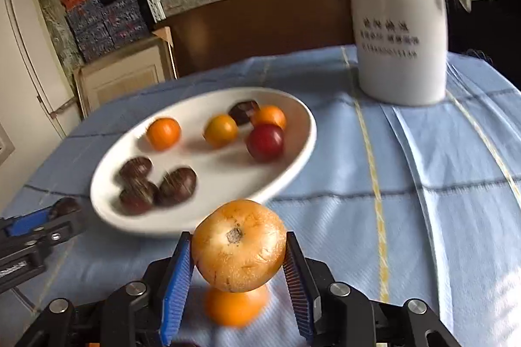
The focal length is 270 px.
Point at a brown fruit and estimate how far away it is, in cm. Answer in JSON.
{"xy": [238, 244], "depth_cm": 10.6}
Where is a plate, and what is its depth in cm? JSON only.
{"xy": [228, 174], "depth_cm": 27.0}
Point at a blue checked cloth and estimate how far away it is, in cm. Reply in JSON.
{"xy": [454, 204], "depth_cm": 16.9}
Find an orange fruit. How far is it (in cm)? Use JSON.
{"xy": [228, 309], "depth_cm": 13.9}
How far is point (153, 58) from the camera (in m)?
1.103
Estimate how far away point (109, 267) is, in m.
0.220
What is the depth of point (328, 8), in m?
0.881
